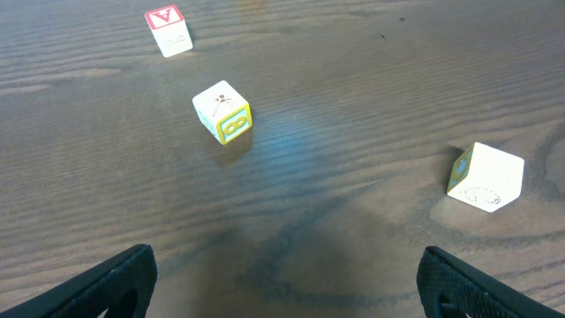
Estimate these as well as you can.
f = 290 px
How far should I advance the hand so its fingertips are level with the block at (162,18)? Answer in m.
about 0.217 m
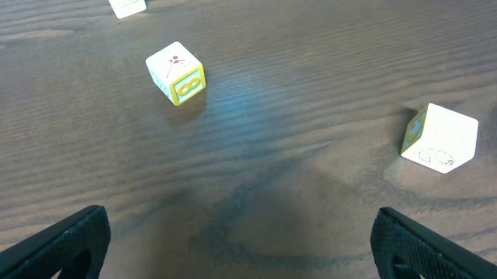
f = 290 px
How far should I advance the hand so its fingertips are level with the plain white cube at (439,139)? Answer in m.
about 0.081 m
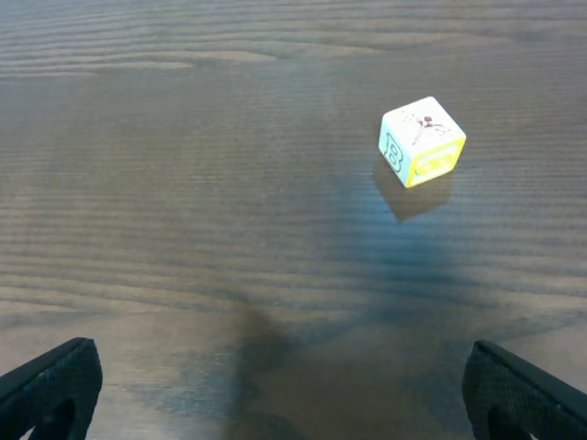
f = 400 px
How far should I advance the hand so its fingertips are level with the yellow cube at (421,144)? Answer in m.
about 0.119 m
